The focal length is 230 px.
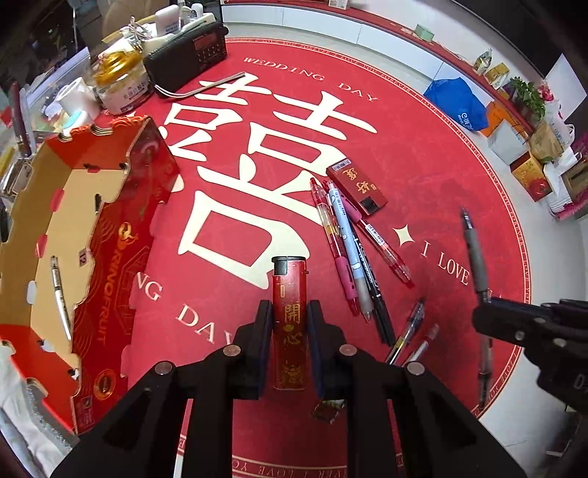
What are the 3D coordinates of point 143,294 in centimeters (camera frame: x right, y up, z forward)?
(-14.8, -4.5, 19.3)

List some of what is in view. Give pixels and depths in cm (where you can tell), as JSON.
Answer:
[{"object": "red lighter", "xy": [289, 324], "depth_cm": 11.6}, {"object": "round red wedding mat", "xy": [423, 121], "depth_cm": 28.1}, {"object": "gold-lidded jar", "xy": [121, 85]}, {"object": "black radio", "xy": [187, 55]}, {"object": "open red-and-gold cardboard fruit box", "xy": [110, 228], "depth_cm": 13.5}]

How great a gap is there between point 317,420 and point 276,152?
0.287m

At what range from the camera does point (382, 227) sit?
0.734ft

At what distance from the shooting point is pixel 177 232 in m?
0.211

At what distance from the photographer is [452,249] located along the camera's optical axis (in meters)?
0.223

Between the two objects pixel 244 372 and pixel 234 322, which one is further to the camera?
pixel 234 322

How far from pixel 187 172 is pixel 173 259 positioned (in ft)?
0.331

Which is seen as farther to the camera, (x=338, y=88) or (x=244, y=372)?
(x=338, y=88)

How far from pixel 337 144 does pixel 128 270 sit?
0.266 meters

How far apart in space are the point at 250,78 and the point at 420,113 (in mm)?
294

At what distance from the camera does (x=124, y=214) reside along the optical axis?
5.89 inches

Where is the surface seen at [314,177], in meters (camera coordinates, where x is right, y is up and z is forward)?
(0.028, 0.079, 0.235)

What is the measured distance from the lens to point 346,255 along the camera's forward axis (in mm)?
207

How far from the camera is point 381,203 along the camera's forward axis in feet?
0.719

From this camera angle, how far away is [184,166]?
23.3 centimetres

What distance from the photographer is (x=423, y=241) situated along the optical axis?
0.223 meters

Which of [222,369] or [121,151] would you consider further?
[121,151]
